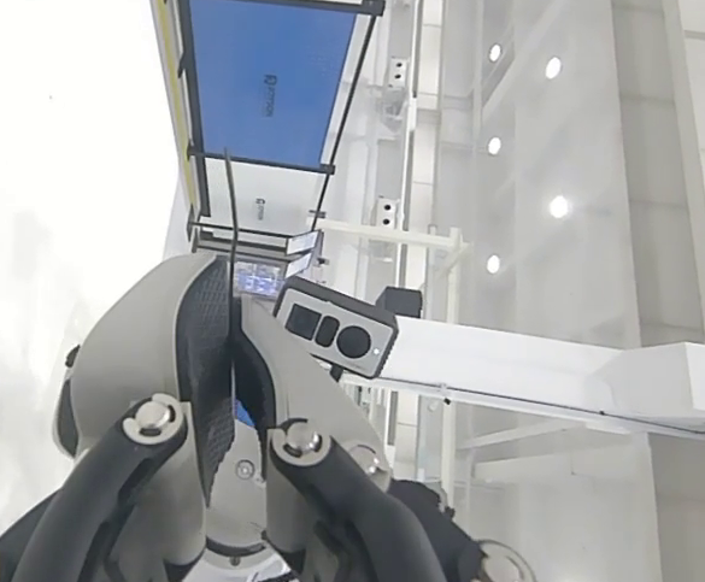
* **measured depth of the point at (429, 423):** 5.28 meters
* **measured depth of the point at (295, 135):** 3.21 meters
* **sensor-to-point at (386, 252) distance:** 5.63 meters
* **the point at (701, 506) depth from viewpoint:** 3.28 meters
* **the point at (657, 330) depth:** 3.73 meters
